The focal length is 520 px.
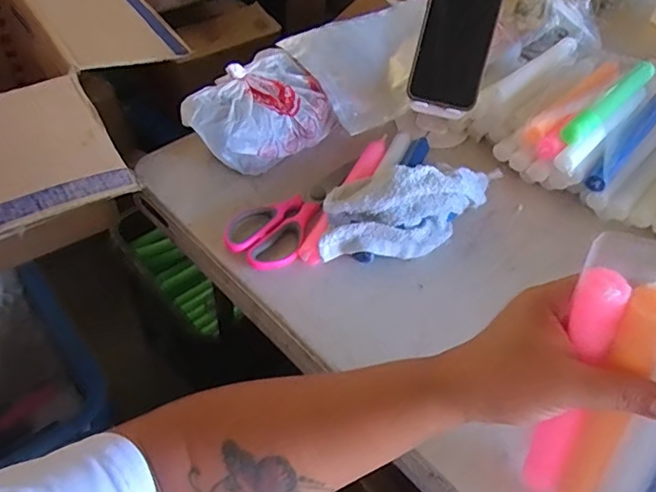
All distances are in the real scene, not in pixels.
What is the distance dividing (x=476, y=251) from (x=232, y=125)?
0.289m

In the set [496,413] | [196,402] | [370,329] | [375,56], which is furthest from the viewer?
[375,56]

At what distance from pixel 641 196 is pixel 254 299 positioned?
0.439m

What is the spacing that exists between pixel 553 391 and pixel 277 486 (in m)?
0.165

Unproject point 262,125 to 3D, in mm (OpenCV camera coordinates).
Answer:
(-71, -131, 568)

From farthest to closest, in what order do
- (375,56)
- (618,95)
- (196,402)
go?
(375,56)
(618,95)
(196,402)

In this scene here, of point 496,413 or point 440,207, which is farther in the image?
point 440,207

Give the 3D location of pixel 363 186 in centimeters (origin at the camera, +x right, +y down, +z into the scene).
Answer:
(3.6, -6.1, 53.4)

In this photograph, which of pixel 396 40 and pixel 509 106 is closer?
pixel 509 106

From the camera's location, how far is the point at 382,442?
31.2cm

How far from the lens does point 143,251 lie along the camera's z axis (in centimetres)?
106.3

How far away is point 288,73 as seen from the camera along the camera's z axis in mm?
621

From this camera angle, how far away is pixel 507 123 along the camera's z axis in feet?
2.097

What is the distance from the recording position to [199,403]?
34.0cm

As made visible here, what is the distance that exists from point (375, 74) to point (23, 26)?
1.741ft

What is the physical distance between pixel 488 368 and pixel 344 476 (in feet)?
0.364

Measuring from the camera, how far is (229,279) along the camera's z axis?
0.517m

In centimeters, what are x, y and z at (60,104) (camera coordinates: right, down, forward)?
(-27.4, -14.5, 53.7)

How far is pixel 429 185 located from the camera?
0.522m

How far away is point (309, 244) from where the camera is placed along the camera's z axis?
20.29 inches

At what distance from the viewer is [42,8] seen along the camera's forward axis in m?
0.755

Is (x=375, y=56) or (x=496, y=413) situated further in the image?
(x=375, y=56)

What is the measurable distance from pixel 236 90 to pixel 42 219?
237 millimetres
